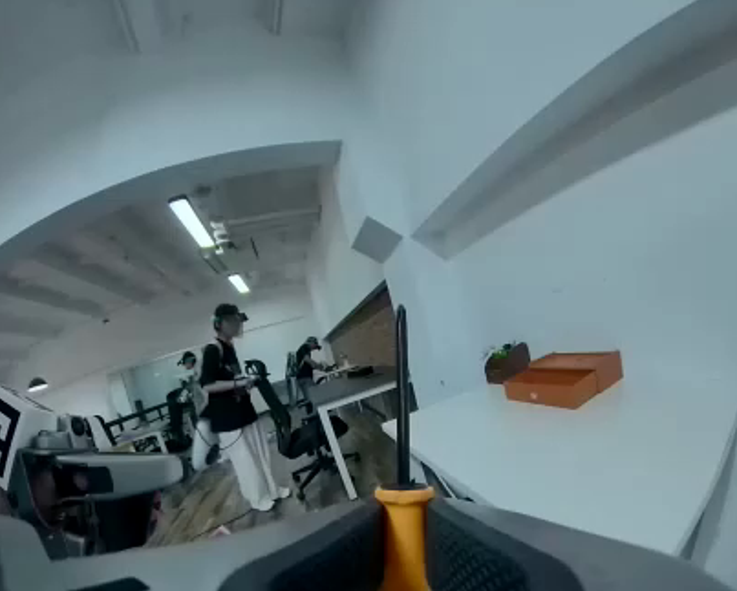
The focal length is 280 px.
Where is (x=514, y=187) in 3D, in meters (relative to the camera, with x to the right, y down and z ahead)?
(0.544, -0.437, 0.981)

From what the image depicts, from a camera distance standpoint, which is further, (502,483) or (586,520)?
(502,483)

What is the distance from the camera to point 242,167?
1.727 meters

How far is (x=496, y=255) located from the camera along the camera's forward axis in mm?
1140

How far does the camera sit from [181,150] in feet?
4.901

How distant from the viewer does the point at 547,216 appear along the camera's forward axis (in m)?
0.862

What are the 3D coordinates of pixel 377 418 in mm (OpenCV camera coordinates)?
(116, 1851, 3904)

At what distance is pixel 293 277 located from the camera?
239.80 inches

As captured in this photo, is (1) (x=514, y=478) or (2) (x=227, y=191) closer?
(1) (x=514, y=478)

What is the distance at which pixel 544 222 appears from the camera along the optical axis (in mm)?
881

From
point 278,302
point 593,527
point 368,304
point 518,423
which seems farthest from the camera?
point 278,302

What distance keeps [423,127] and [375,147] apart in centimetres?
47.6

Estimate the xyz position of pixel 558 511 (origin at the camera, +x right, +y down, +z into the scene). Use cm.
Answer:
(26.1, 28.4, 24.7)

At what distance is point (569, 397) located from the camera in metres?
0.557

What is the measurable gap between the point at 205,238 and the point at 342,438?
3.498 meters

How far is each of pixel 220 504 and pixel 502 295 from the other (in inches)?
133.67

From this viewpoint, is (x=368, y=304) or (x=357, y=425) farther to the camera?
(x=357, y=425)

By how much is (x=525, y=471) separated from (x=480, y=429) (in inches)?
10.10

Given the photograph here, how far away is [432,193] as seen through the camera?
123.5 centimetres

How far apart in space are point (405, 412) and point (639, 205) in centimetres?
89.5

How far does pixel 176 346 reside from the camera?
5.069m

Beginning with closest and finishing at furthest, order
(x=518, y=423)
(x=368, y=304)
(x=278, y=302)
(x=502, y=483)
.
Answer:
(x=502, y=483) → (x=518, y=423) → (x=368, y=304) → (x=278, y=302)

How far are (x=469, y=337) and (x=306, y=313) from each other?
496.9 cm
